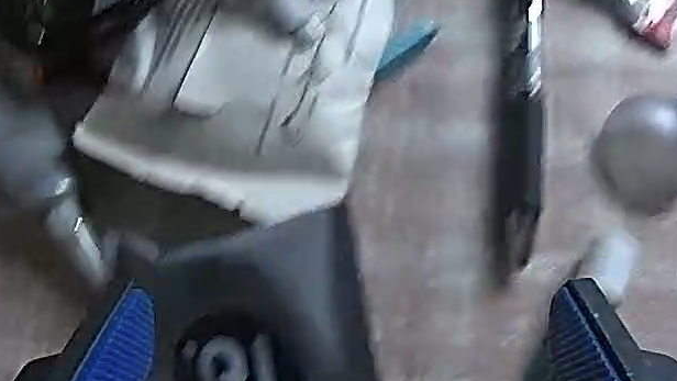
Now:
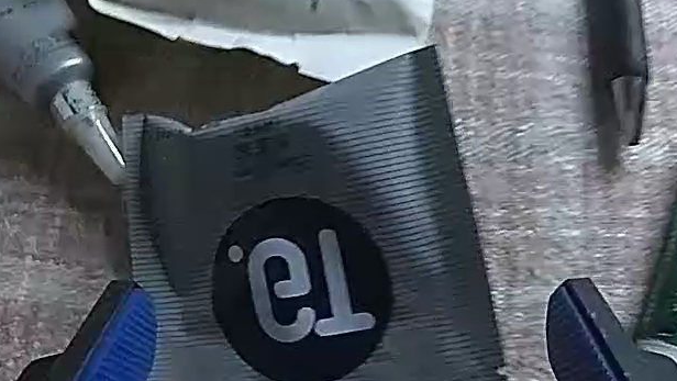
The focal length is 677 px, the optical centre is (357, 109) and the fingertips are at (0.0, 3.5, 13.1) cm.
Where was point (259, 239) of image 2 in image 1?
[209, 338]
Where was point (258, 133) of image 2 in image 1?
[209, 262]
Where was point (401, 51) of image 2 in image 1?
[324, 201]
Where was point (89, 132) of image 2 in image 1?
[76, 247]
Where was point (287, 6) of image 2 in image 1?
[236, 150]
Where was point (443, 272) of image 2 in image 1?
[346, 377]
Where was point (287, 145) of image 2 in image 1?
[231, 272]
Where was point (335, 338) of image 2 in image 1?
out of view
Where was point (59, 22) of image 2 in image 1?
[50, 147]
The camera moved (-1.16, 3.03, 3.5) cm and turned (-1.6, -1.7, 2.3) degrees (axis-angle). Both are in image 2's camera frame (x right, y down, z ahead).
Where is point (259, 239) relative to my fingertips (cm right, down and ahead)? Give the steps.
Match in image 1: (209, 338)
Lens distortion: too large to triangulate
Depth by eye ≈ 13.0 cm
Right of the camera = (x − centre x) × depth ÷ focal length = (259 − 357) × 13.0 ÷ 677 = -1.9 cm
Down from the camera = (y − centre y) × depth ÷ focal length = (239 − 109) × 13.0 ÷ 677 = 2.5 cm
From the fingertips = (right, down, depth) − fingertips = (-1.9, 2.5, 13.0) − (0.0, 3.5, 13.1) = (-1.9, -1.0, -0.1) cm
Between the fingers? yes
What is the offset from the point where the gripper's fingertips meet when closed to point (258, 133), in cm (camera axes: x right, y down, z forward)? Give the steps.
Match in image 1: (209, 262)
Lens distortion: small
With the camera's turn undone = (209, 262) rotated by (1.6, 1.7, -2.3) degrees = (237, 247)
Parallax in y = 247 − 133 = 114 px
Pixels from centre = 247 − 109 = 138 px
Depth = (focal length × move down − pixels from centre × move ahead) ÷ parallax = (677 × 3.03 − 138 × 3.5) ÷ 114 = (2051.31 − 483) ÷ 114 = 1568.31 ÷ 114 = 13.8 cm
Right of the camera = (x − centre x) × depth ÷ focal length = (258 − 357) × 13.8 ÷ 677 = -2.0 cm
Down from the camera = (y − centre y) × depth ÷ focal length = (133 − 109) × 13.8 ÷ 677 = 0.5 cm
From the fingertips = (right, down, depth) − fingertips = (-2.0, 0.5, 13.8) − (0.0, 3.5, 13.1) = (-2.0, -3.0, 0.7) cm
Between the fingers? no
